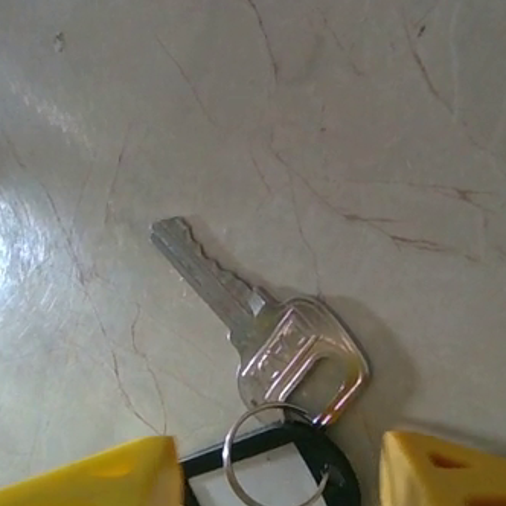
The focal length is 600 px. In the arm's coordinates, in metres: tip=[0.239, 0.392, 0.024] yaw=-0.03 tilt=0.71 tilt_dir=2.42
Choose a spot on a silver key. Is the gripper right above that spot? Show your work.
Silver key: at (249, 317)
Where the gripper would land: (310, 449)
Error right in the image ≈ -0.014 m
Error up in the image ≈ 0.022 m
Image right, in the arm's axes = (cos(yaw), sin(yaw)) = (cos(-0.03), sin(-0.03)) = (1.000, -0.030)
Image up, in the arm's axes = (-sin(yaw), cos(yaw)) = (0.030, 1.000)
Move = error right × image right + error up × image up = -0.014 × (1.000, -0.030) + 0.022 × (0.030, 1.000) = (-0.013, 0.022) m
Goal = tip + move = (0.239, 0.392) + (-0.013, 0.022) = (0.226, 0.414) m
Length of the move = √((-0.013)² + 0.022²) = 0.026 m
Lined up (within 0.02 m)? 0.026 ≥ 0.02, so no
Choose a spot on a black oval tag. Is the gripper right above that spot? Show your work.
Black oval tag: at (270, 503)
Where the gripper would land: (310, 449)
Error right in the image ≈ -0.011 m
Error up in the image ≈ -0.013 m
Image right, in the arm's axes = (cos(yaw), sin(yaw)) = (cos(-0.03), sin(-0.03)) = (1.000, -0.030)
Image up, in the arm's axes = (-sin(yaw), cos(yaw)) = (0.030, 1.000)
Move = error right × image right + error up × image up = -0.011 × (1.000, -0.030) + (-0.013) × (0.030, 1.000) = (-0.011, -0.013) m
Goal = tip + move = (0.239, 0.392) + (-0.011, -0.013) = (0.228, 0.379) m
Length of the move = √((-0.011)² + (-0.013)²) = 0.017 m
Lined up (within 0.02 m)? 0.017 < 0.02, so yes
